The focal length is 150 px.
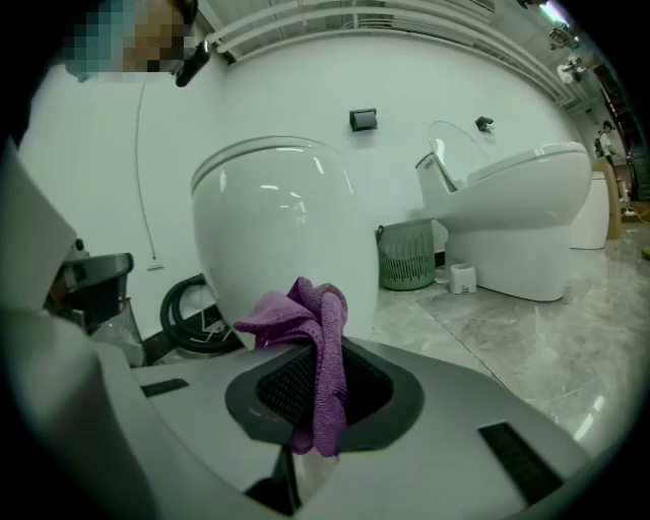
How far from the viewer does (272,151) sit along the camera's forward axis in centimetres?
16.5

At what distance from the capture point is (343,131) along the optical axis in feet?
2.89

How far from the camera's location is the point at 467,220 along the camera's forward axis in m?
0.47

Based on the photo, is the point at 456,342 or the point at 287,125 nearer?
the point at 456,342

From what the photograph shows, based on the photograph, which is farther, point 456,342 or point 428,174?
point 428,174

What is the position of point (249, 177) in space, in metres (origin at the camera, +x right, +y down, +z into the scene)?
(-0.092, -0.097, 0.160)

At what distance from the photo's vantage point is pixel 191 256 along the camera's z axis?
68.5 cm

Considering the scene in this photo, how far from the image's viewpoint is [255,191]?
161mm

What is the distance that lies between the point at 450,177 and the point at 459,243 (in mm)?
300

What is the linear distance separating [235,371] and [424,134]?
1421 mm

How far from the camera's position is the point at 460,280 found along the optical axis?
474mm

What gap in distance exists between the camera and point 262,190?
0.533ft

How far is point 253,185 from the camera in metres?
0.16

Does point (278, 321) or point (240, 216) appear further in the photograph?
point (240, 216)

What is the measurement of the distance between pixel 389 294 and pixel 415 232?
0.996 ft

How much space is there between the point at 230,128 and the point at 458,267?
1.84 metres

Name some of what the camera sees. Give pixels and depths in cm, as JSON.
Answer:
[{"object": "green basket", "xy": [406, 255], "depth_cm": 62.5}, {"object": "cloth", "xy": [331, 350], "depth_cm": 8.7}]

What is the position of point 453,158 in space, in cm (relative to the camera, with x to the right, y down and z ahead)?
(57.4, -44.9, 50.1)
